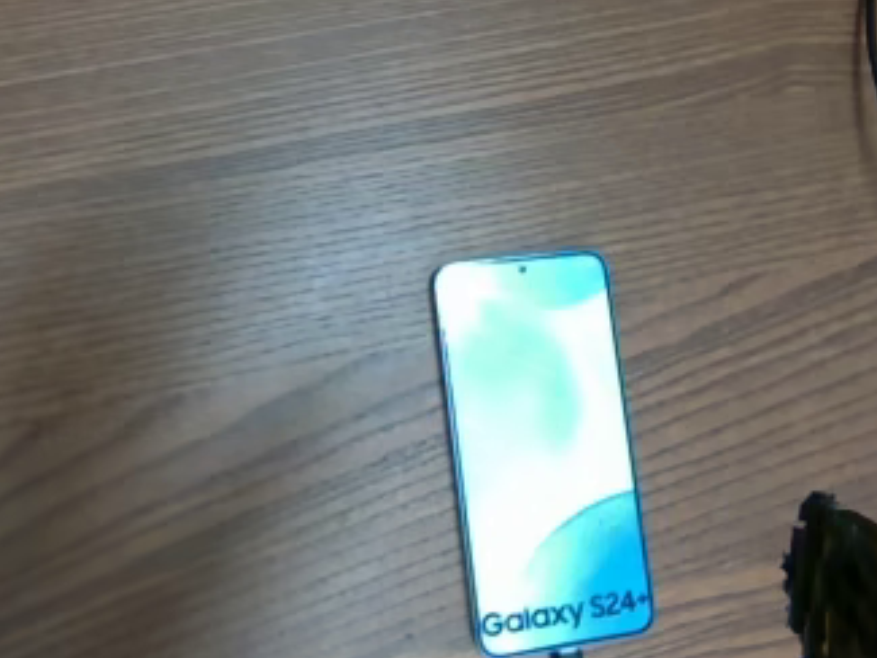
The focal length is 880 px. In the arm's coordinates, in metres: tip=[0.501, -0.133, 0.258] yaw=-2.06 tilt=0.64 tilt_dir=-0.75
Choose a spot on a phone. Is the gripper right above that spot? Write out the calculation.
Phone: pixel (554, 540)
Spot straight below the gripper: (260, 423)
Error right in the picture ≈ 0.118 m
Error up in the picture ≈ -0.046 m
Picture right, in the arm's axes = (cos(yaw), sin(yaw)) = (cos(-2.06), sin(-2.06)) = (-0.470, -0.883)
Picture up, in the arm's axes = (-sin(yaw), cos(yaw)) = (0.883, -0.470)
Move = error right × picture right + error up × picture up = 0.118 × (-0.470, -0.883) + (-0.046) × (0.883, -0.470) = (-0.096, -0.083) m
Goal = tip + move = (0.501, -0.133) + (-0.096, -0.083) = (0.405, -0.216) m
Length of the move = √((-0.096)² + (-0.083)²) = 0.127 m
Lined up (within 0.02 m)? 0.127 ≥ 0.02, so no
